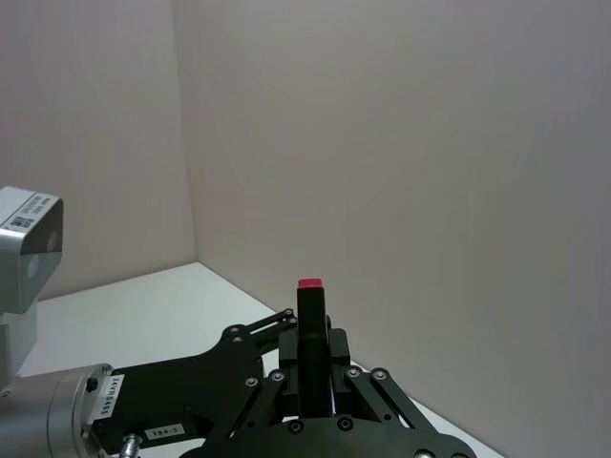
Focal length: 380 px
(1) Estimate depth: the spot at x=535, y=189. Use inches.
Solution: The camera is 11.9 inches from the spot at x=535, y=189.
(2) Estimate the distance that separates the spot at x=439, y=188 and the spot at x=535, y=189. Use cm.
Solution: The distance is about 8.9 centimetres.
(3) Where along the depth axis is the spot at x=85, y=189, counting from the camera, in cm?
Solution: Approximately 75.1 centimetres.
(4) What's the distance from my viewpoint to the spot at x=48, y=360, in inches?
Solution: Estimated at 22.9 inches.
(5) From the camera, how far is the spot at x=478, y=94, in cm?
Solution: The spot at x=478, y=94 sits about 32.5 centimetres away.
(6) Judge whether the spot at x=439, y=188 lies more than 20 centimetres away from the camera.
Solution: yep
